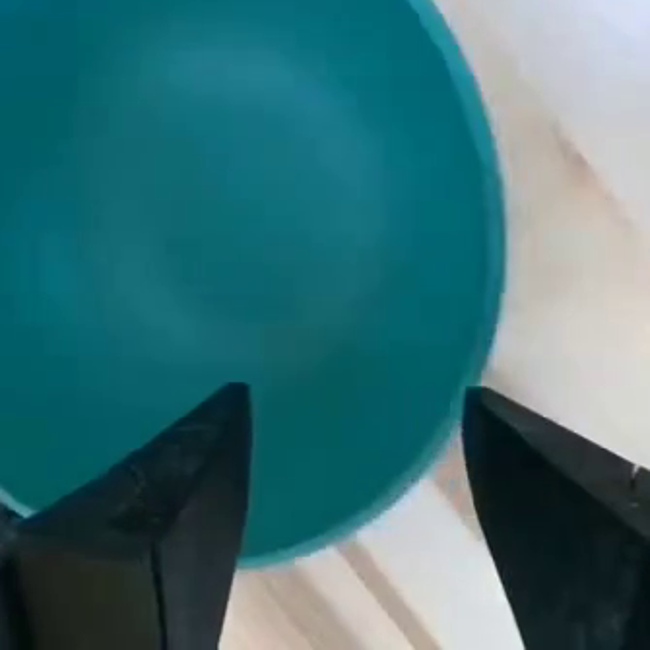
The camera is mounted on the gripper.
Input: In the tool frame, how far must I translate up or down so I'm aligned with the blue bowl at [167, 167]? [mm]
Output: 31 mm up
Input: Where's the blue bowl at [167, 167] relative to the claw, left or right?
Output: left
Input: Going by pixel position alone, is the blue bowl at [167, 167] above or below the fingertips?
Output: above
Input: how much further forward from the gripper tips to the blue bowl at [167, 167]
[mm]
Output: 76 mm
